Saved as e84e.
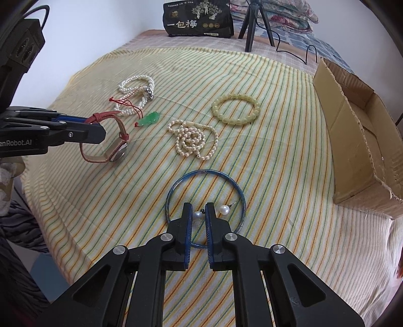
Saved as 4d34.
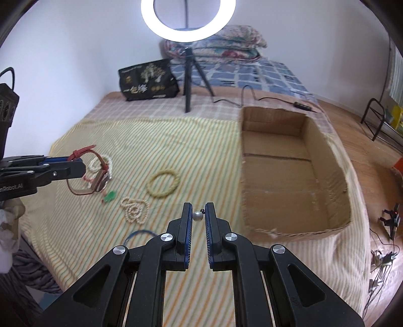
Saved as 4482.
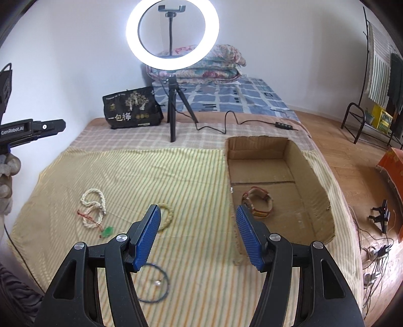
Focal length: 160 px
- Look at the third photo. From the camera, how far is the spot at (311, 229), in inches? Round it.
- It's roughly 8 inches from the lens.
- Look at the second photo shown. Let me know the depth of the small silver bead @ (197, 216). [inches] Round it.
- Around 6 inches.
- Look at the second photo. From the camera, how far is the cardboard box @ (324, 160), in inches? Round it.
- About 9 inches.
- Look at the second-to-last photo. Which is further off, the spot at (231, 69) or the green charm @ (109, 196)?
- The spot at (231, 69).
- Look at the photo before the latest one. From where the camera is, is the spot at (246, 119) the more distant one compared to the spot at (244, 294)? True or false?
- True.
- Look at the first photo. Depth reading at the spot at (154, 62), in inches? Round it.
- Depth: 11 inches.
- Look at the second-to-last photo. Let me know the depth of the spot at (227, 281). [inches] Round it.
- It's 6 inches away.
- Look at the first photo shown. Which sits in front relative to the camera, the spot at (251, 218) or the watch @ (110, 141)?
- That's the spot at (251, 218).
